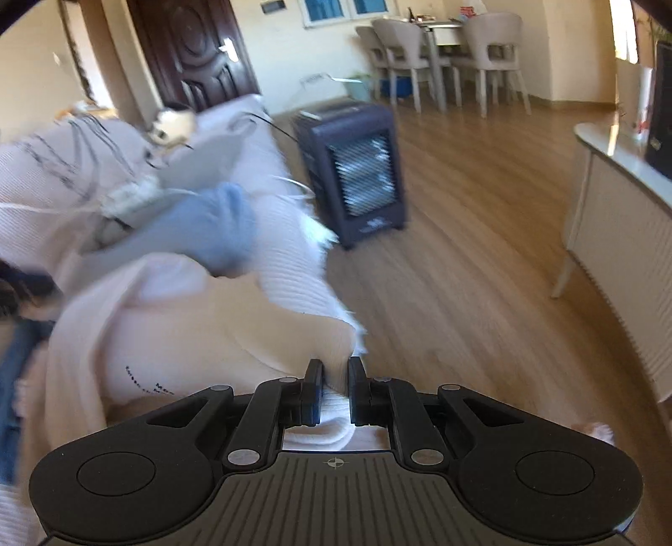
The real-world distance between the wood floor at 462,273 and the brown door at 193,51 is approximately 3.46 m.
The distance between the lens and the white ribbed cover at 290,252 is 0.40 m.
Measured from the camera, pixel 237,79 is 2.67 m away.
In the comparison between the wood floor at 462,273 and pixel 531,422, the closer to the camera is pixel 531,422.
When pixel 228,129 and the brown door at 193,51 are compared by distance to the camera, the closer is pixel 228,129.
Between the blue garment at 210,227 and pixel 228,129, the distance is 1.11 m.
